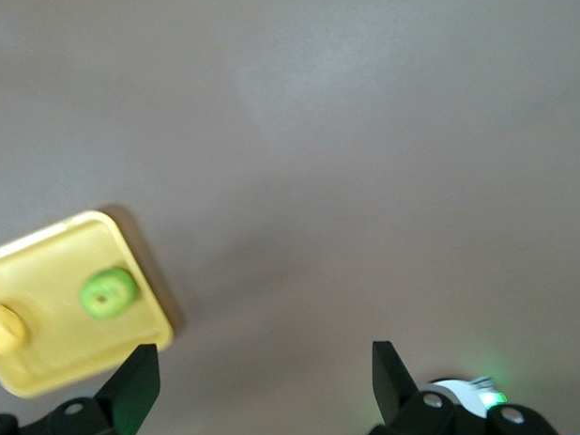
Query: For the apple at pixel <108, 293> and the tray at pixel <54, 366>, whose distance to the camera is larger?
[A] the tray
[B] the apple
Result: [A]
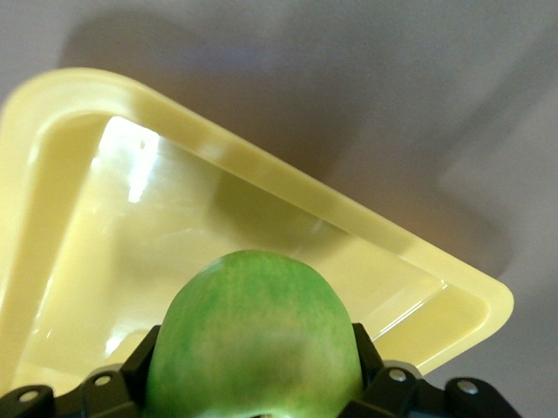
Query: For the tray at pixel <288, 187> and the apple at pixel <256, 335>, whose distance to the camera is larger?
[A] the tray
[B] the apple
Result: [A]
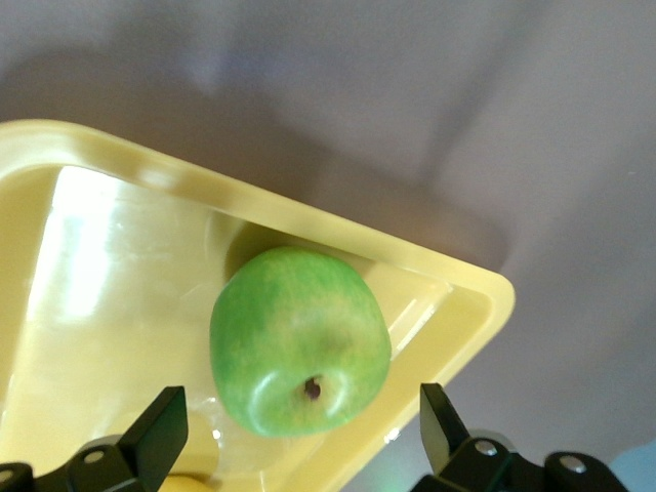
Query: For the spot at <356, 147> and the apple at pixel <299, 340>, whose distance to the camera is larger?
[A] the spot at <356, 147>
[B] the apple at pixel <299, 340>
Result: [A]
